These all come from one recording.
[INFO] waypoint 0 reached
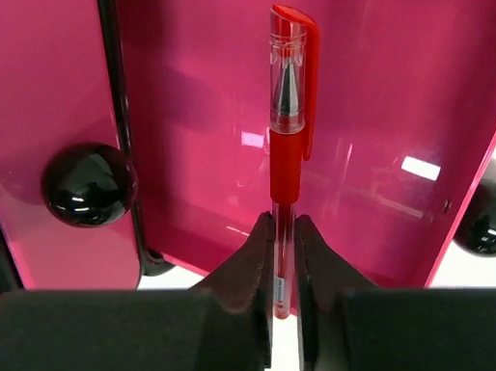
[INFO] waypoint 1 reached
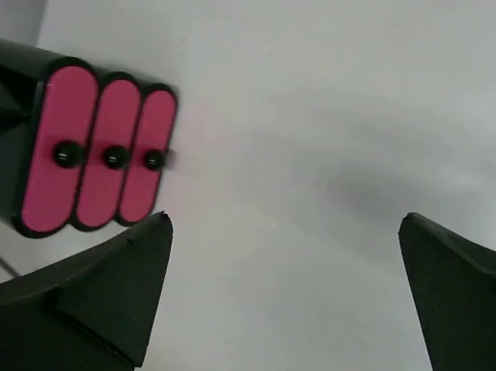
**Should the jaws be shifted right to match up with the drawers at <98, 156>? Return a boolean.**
False

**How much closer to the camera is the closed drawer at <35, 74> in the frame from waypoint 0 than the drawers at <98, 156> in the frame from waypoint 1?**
302 millimetres.

